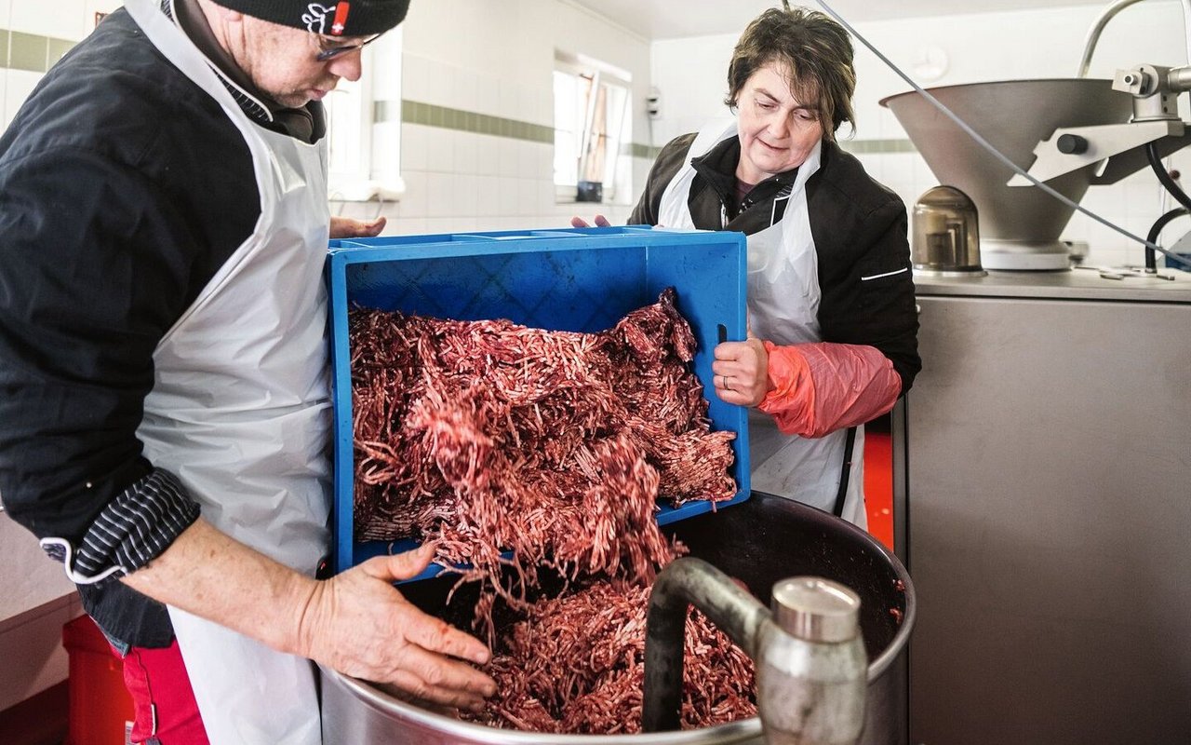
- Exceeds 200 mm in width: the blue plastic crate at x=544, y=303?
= yes
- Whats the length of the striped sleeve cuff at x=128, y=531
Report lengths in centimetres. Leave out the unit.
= 11.7
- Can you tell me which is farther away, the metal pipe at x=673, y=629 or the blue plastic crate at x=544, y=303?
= blue plastic crate
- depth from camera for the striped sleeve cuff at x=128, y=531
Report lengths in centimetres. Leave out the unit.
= 85.3
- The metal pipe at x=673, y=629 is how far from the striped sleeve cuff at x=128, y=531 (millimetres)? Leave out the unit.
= 454
